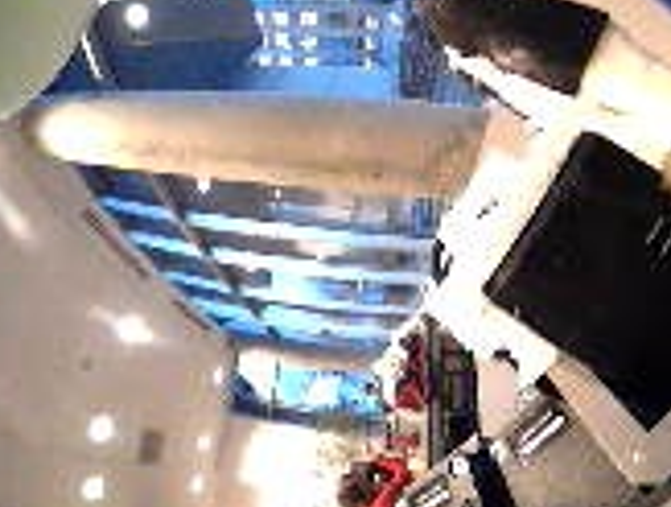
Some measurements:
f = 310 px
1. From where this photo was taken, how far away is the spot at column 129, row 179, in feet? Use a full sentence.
The range from the camera to the spot at column 129, row 179 is 11.6ft.
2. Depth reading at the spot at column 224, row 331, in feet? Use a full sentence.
From where the picture was taken, the spot at column 224, row 331 is about 20.8ft away.
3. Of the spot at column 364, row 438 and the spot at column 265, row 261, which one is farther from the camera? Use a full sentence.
Of the spot at column 265, row 261 and the spot at column 364, row 438, the camera is farther from the spot at column 364, row 438.
